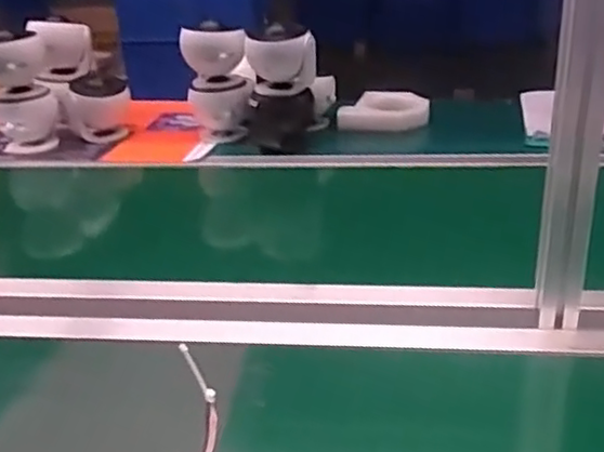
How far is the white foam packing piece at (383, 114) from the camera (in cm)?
136.8
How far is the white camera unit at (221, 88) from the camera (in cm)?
127.1
